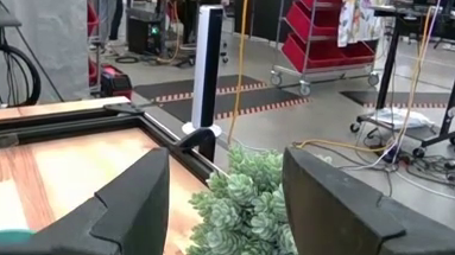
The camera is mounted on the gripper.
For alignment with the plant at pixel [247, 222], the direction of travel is right.
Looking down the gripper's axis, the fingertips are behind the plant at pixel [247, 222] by 12.6 cm.
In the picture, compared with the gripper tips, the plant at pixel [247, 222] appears lower.
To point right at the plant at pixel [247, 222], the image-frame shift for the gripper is down.
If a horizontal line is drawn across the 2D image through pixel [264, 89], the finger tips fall below it.
